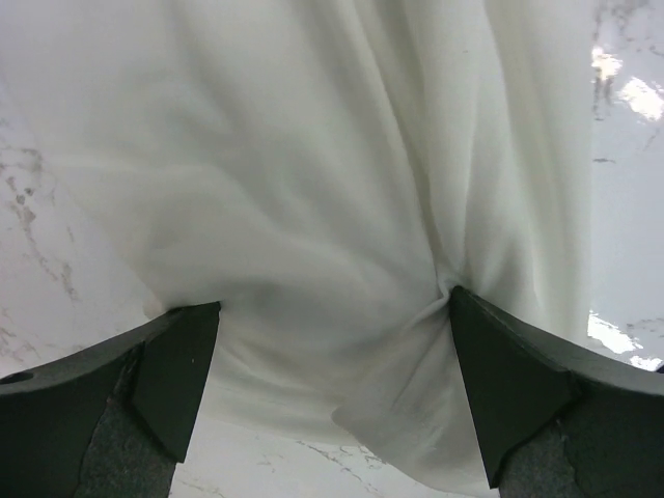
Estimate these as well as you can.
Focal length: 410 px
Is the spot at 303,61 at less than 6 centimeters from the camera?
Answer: Nope
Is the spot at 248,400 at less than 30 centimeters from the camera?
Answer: Yep
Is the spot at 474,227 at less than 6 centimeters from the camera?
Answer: Nope
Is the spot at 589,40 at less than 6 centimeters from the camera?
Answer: Nope
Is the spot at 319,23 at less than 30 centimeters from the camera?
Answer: Yep
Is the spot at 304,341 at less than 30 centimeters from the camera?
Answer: Yep
